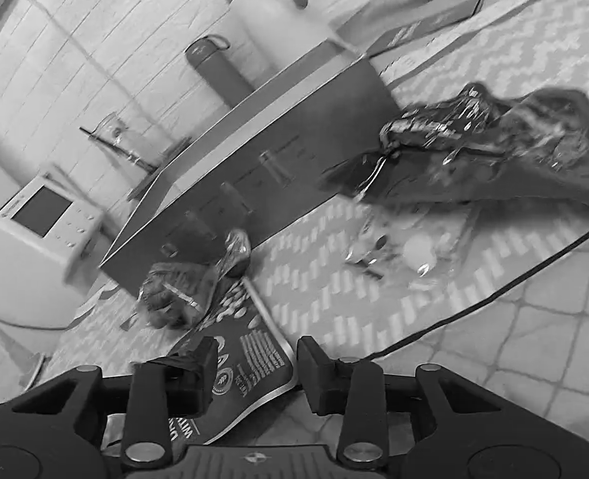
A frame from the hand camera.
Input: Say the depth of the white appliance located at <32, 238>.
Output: 25.9in
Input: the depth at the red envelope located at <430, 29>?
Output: 16.0in
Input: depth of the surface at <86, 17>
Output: 24.0in
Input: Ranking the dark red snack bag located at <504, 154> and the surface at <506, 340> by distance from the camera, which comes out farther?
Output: The dark red snack bag located at <504, 154>
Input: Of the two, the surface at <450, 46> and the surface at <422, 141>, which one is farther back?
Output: The surface at <450, 46>
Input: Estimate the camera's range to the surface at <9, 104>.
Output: 27.5in
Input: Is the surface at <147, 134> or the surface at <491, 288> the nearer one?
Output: The surface at <491, 288>
